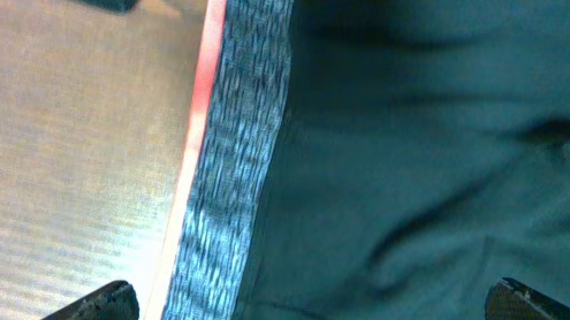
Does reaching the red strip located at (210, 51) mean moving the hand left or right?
left
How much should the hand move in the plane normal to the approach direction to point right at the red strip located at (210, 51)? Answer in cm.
5.4cm left, 4.1cm up
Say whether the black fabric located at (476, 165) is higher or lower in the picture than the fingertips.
higher
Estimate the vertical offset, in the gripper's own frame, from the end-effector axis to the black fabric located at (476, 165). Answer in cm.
2.8cm down
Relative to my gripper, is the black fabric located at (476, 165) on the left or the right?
right
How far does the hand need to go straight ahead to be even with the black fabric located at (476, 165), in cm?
13.7cm
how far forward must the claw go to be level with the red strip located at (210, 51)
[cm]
13.4cm
